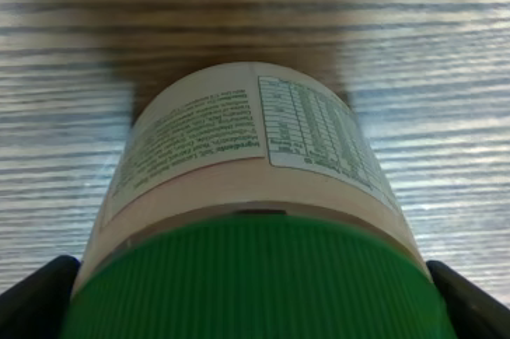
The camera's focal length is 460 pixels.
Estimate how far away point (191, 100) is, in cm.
10.6
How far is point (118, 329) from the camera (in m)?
0.060
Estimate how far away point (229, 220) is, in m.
0.070
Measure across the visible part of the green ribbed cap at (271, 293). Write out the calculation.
True span ≈ 5.7 cm
Edges: (79, 293), (437, 293)
Span in the image = 437 - 79 = 358 px
